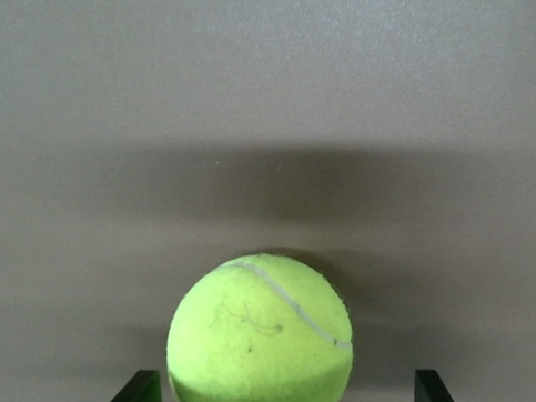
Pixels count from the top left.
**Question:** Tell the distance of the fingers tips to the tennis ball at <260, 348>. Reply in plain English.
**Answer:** Straight-line range from the fingertips to the tennis ball at <260, 348>: 1.6 in.

